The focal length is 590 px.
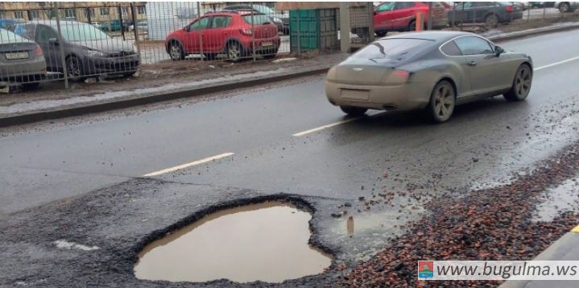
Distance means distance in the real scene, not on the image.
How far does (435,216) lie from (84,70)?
12.1 metres

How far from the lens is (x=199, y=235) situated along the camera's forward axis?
5.34 meters

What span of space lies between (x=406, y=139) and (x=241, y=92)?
6.45 meters

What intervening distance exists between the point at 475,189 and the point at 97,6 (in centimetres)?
1358

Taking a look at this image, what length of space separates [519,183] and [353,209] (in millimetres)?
1847

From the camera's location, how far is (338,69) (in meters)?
9.75

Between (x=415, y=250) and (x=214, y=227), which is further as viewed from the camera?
(x=214, y=227)

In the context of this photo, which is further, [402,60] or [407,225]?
[402,60]

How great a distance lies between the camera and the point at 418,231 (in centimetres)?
493

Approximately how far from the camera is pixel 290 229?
5.40m

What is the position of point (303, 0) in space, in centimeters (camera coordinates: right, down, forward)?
(50, -499, 2069)

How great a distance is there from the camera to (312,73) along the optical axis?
17.0 m

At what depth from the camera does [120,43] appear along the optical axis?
52.8 feet

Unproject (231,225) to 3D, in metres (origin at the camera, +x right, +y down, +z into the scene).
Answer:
(-0.54, 0.76, 5.54)

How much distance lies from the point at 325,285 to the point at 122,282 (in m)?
1.48

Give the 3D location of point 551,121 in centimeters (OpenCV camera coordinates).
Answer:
(403, -35, 916)

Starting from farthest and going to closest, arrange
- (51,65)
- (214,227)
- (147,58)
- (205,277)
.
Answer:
(147,58)
(51,65)
(214,227)
(205,277)

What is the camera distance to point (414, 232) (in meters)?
4.93

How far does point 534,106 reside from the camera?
411 inches

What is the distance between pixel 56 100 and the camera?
12.9 meters

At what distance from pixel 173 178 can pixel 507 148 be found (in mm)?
4253

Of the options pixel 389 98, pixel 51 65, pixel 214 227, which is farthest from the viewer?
pixel 51 65

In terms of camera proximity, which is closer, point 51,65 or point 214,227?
point 214,227
